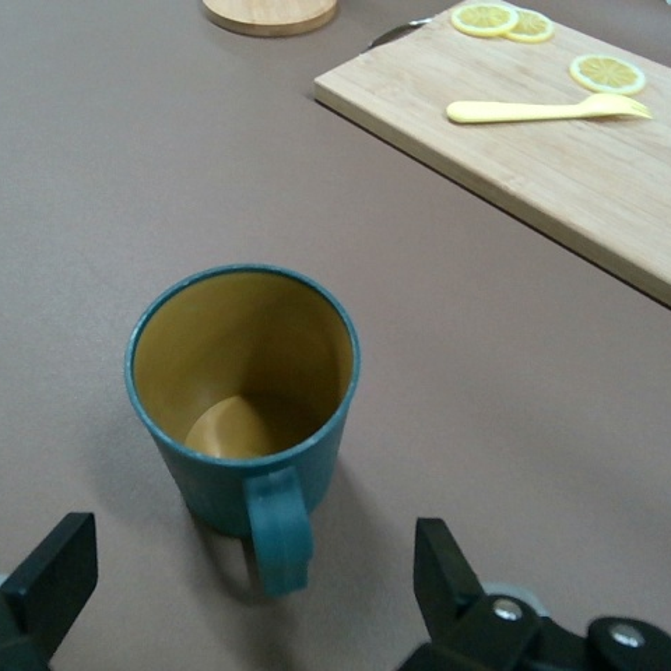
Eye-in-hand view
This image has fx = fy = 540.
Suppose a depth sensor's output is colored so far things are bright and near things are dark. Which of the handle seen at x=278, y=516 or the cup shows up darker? the handle
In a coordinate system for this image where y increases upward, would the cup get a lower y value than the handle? no
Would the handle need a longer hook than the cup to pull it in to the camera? no
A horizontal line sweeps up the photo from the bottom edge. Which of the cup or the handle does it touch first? the handle
